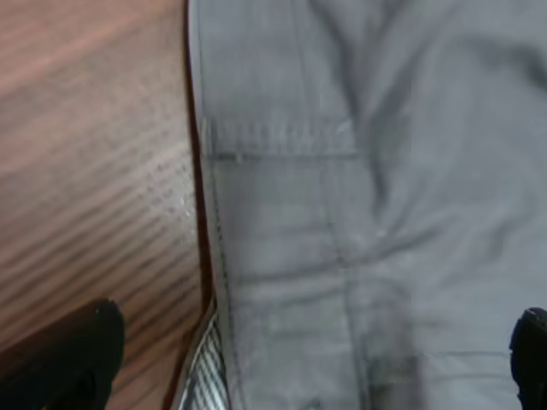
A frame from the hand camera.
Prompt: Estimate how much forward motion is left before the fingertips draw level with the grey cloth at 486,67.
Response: 0.108 metres.

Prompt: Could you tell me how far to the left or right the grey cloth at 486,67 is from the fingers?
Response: Right by 0.065 metres.

